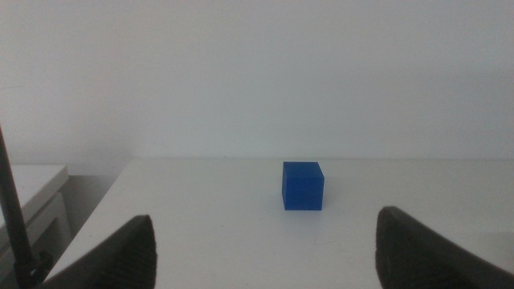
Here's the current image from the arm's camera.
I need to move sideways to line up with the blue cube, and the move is 5.7 centimetres to the right.
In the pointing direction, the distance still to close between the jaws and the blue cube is 33.8 centimetres.
